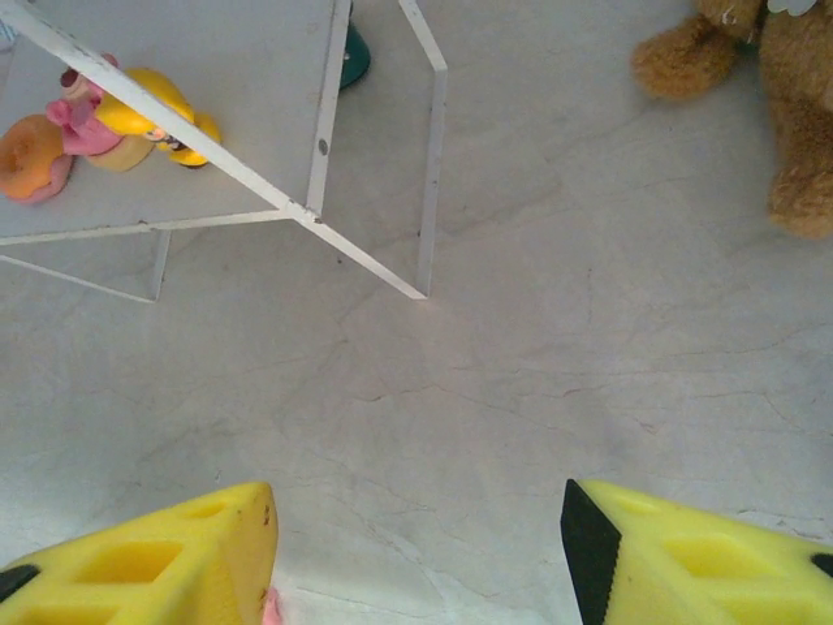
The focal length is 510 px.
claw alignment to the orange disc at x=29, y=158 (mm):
239 left / 21 up
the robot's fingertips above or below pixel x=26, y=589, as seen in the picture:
above
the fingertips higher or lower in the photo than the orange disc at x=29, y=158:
lower
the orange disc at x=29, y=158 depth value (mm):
313
